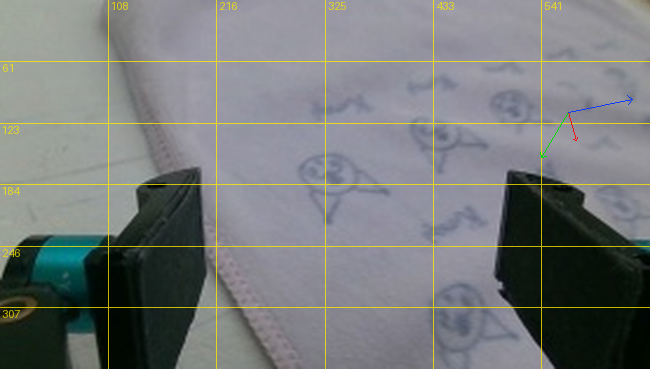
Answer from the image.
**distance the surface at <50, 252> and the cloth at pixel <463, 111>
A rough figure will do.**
185 mm

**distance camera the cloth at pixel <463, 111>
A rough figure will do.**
224 mm

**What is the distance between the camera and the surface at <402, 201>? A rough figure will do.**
176 mm

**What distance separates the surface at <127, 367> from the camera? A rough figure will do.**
68 mm

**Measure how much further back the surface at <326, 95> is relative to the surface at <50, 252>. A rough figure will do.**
127 mm

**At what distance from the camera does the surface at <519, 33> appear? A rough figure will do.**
297 mm

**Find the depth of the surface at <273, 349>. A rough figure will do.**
126 mm

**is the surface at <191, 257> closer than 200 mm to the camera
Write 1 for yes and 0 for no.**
1

